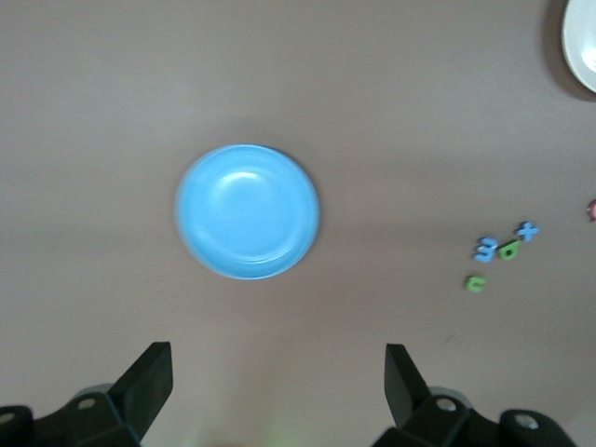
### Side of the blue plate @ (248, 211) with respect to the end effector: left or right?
left

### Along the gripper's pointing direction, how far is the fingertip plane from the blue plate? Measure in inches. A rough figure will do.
about 15 inches

